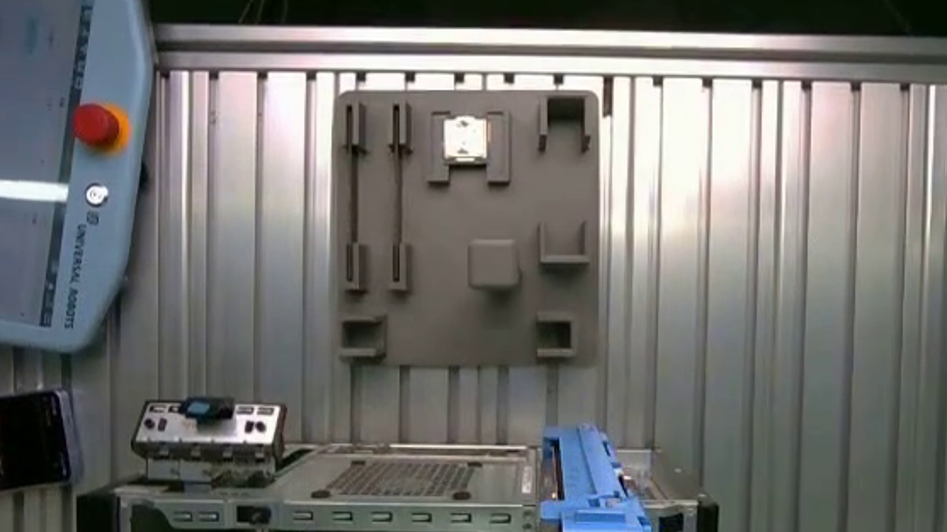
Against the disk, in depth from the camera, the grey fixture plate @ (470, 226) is farther.
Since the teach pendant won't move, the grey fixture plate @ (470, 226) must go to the left in the image to meet it.
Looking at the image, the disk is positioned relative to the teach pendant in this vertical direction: down.
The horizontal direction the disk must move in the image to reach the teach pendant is left.
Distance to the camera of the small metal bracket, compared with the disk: farther.
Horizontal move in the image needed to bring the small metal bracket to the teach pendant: left.
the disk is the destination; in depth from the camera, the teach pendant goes closer
